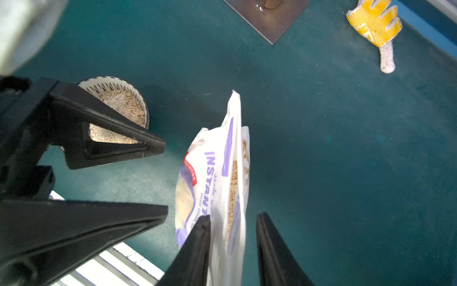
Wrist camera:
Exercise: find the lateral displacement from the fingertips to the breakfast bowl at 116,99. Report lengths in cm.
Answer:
16.4 to the left
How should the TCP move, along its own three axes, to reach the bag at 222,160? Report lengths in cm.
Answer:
0.4 to the left, 2.9 up, 2.4 forward
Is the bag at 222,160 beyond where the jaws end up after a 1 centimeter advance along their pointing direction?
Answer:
Yes.
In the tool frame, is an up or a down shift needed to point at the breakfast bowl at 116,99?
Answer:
up
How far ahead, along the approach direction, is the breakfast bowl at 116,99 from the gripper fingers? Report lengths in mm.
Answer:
166
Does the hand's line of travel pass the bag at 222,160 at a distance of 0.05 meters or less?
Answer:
Yes.
